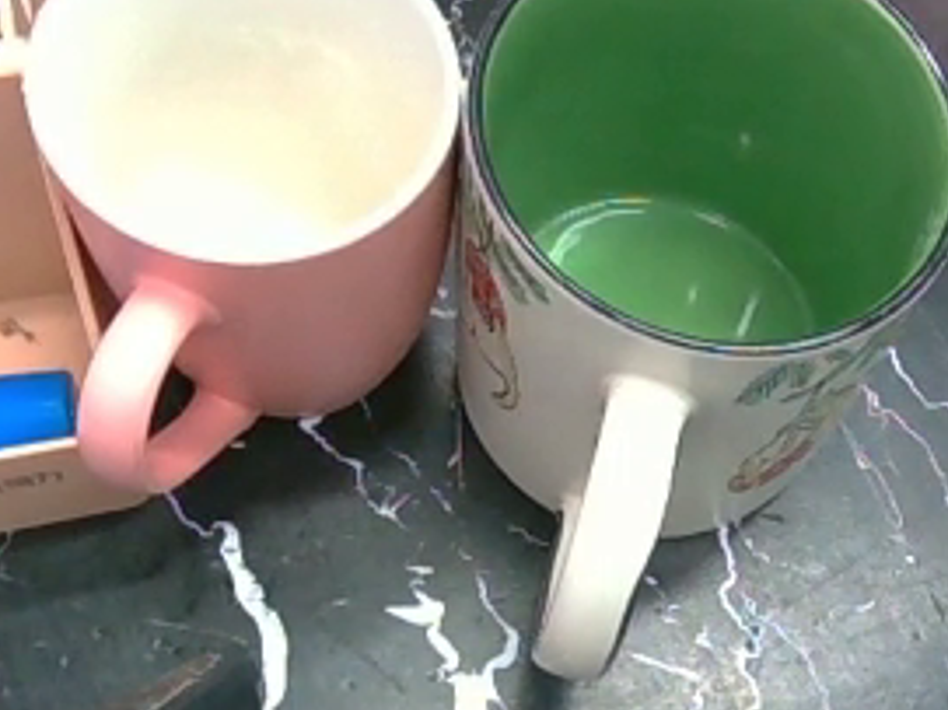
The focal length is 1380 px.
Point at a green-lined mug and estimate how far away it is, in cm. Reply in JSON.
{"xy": [715, 148], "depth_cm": 35.2}
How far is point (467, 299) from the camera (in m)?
0.30
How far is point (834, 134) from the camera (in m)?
0.32
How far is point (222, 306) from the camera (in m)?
0.27
